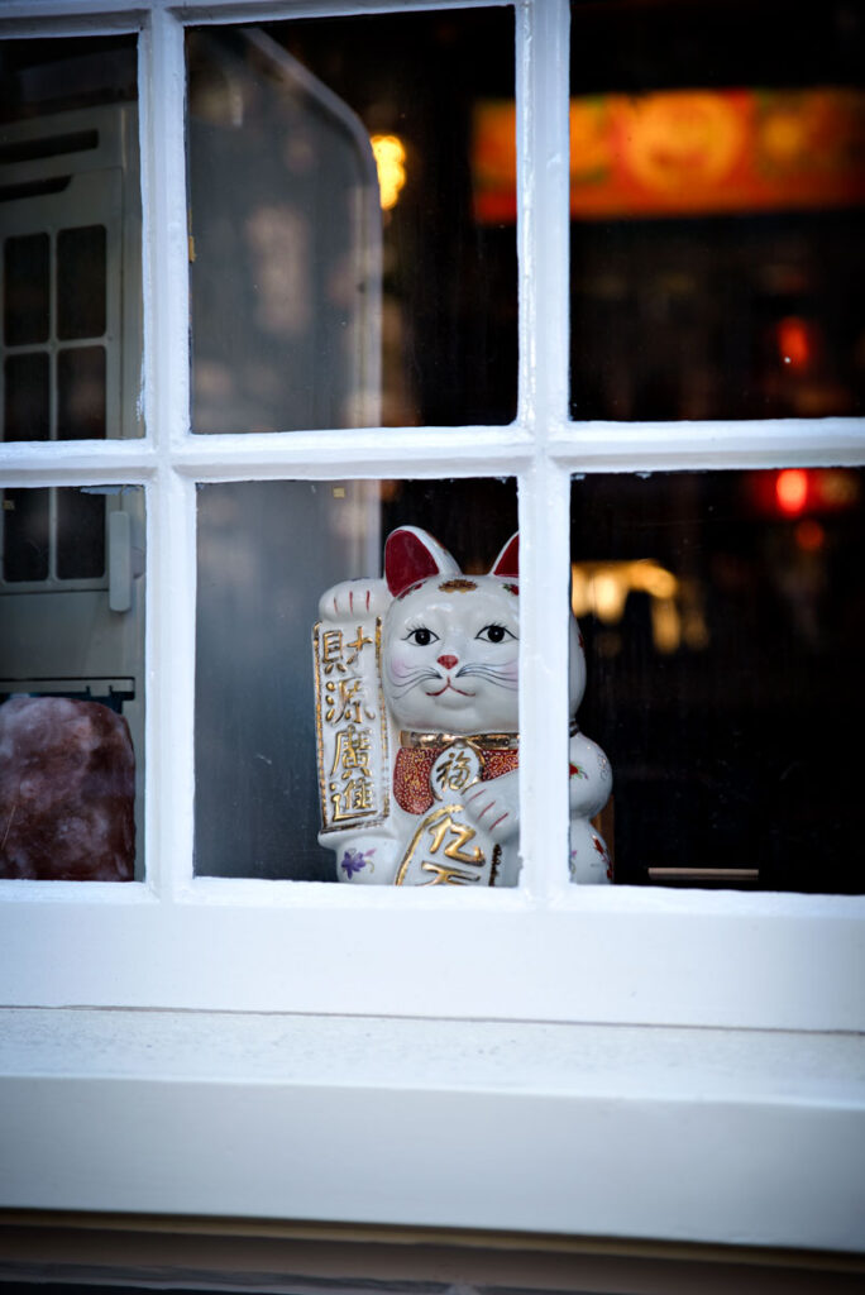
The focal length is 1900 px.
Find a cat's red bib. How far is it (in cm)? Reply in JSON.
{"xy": [423, 770], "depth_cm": 135.8}
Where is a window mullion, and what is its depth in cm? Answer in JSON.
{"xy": [167, 477], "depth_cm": 112.6}
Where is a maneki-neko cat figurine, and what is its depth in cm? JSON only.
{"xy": [435, 725], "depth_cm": 135.5}
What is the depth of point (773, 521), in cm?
184.4
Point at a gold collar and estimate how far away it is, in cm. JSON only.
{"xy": [460, 737], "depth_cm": 135.2}
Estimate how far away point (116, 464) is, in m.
1.130
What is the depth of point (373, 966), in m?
1.100
